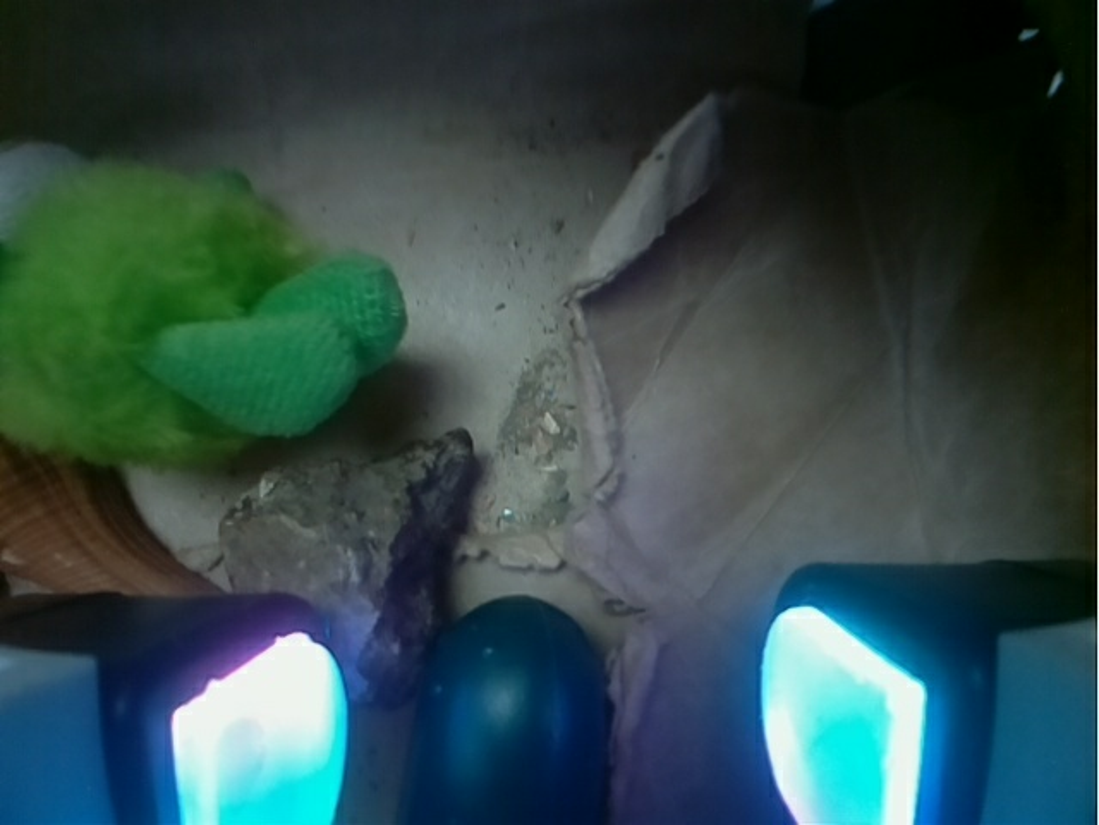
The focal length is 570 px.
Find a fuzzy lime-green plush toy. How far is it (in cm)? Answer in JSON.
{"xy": [165, 344], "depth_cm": 5.9}
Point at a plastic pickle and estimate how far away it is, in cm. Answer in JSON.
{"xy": [505, 714], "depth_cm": 6.4}
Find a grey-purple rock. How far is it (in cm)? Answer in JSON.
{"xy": [351, 543], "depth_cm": 6.6}
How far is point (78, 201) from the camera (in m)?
0.061
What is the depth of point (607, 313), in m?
0.080
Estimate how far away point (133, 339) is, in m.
0.059
